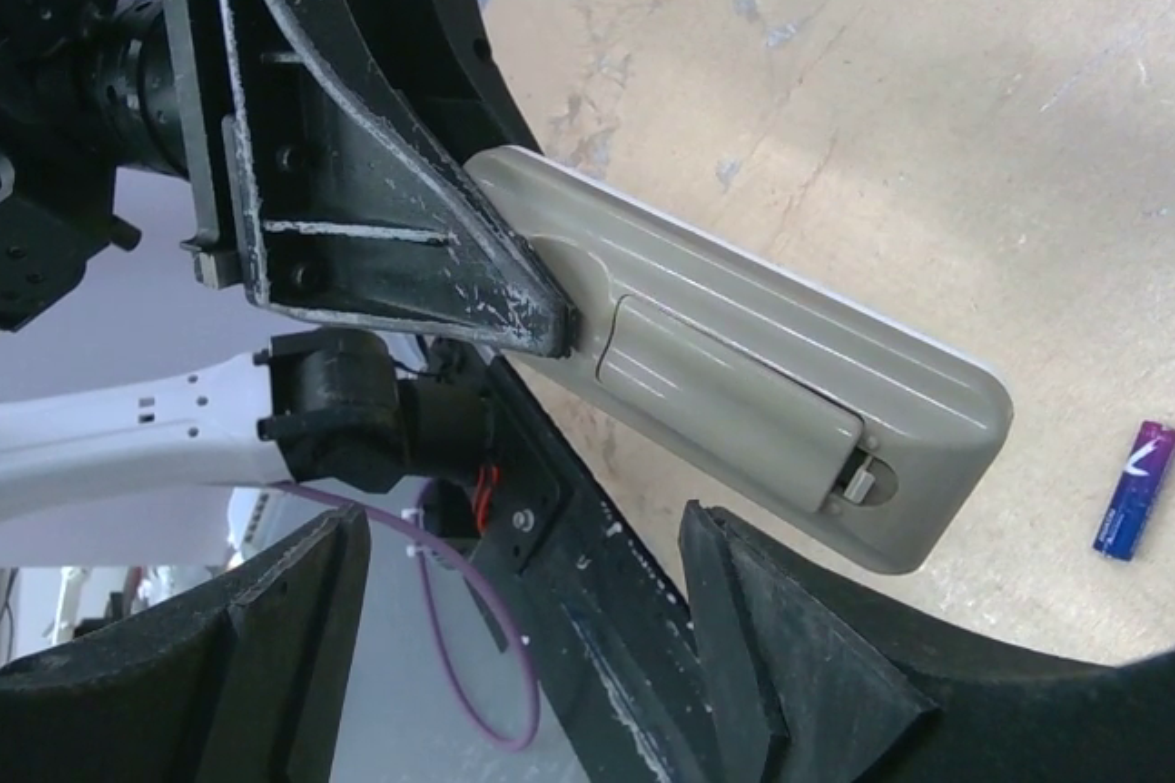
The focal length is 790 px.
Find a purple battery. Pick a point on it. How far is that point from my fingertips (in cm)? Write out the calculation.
Where the fingertips would meet: at (525, 498), depth ≈ 14.8 cm
Purple battery: at (1159, 438), depth ≈ 23.3 cm
Ahead = object depth - fingertip depth = 23.3 - 14.8 = 8.5 cm
Right of the fingertips ≈ 18.9 cm
Down from the fingertips ≈ -0.2 cm
Total distance = √(ahead² + right² + down²) = √(8.5² + 18.9² + (-0.2)²) = 20.7 cm
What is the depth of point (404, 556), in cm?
60.3
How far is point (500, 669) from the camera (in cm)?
48.5
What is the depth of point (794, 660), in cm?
8.7
